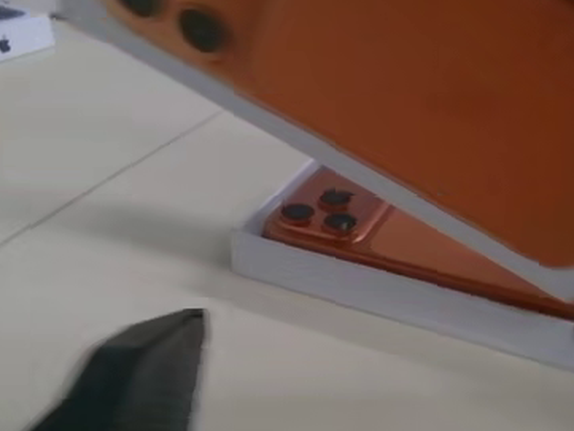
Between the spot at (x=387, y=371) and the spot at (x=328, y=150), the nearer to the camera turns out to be the spot at (x=328, y=150).
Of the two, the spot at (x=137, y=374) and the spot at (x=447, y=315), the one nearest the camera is the spot at (x=137, y=374).
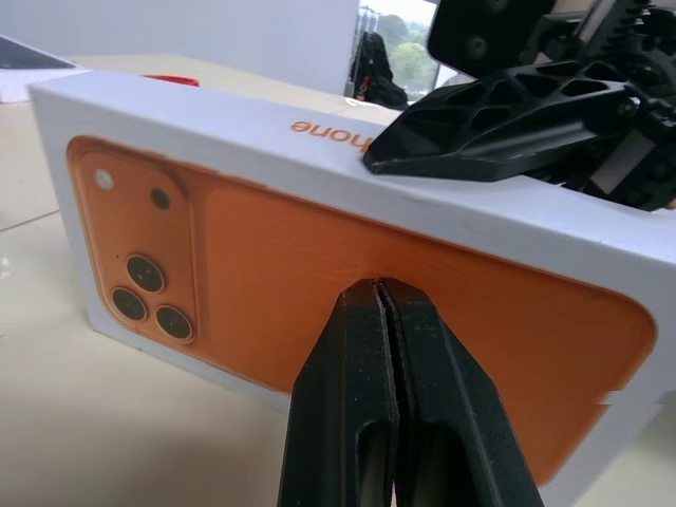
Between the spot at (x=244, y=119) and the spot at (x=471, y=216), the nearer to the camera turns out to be the spot at (x=471, y=216).
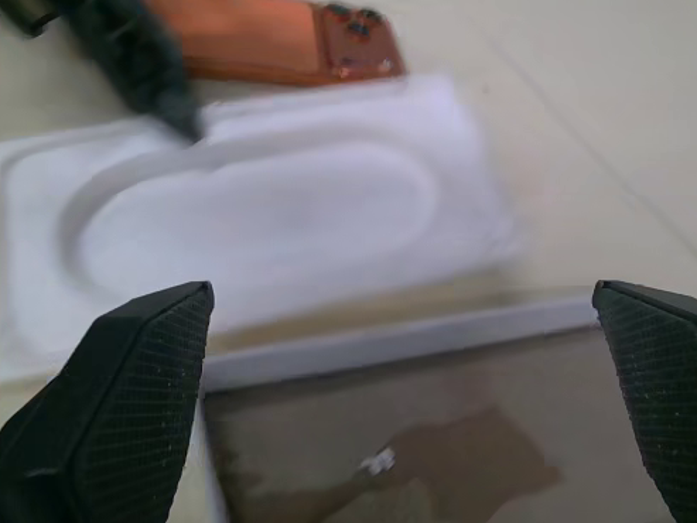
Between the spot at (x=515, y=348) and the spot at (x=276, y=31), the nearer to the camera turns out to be the spot at (x=515, y=348).
